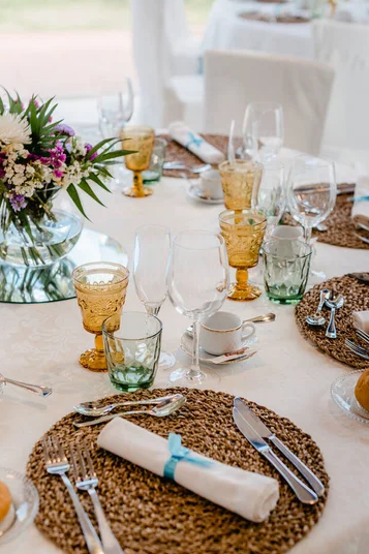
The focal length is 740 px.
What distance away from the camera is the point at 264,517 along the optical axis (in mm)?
851

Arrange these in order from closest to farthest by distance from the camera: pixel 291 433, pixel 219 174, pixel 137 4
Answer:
pixel 291 433 → pixel 219 174 → pixel 137 4

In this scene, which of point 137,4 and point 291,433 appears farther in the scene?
point 137,4

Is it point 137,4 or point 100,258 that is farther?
point 137,4

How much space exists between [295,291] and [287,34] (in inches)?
99.9

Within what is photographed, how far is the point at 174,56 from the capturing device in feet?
14.7

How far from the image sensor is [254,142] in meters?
1.96

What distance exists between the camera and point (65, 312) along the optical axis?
4.46 ft

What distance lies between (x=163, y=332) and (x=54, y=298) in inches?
9.6

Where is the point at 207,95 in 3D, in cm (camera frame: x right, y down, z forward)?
(8, -68, 276)

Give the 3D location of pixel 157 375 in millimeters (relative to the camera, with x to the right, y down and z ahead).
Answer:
(-42, 154, 1162)

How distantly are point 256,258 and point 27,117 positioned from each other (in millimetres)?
512

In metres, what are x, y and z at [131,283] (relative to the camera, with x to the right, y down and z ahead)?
(-0.10, 0.01, 1.46)

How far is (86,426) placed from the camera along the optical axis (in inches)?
40.4

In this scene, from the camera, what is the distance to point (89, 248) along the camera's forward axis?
1610mm

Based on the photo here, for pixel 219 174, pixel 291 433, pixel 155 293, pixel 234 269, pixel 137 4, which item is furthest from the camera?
pixel 137 4

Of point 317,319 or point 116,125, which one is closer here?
point 317,319

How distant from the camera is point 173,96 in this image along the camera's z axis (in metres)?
3.93

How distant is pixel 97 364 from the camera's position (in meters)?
1.18

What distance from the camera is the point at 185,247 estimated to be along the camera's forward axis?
106 cm

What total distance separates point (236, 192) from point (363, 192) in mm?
351

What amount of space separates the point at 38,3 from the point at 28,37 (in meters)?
1.90

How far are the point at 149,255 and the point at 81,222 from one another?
0.39m
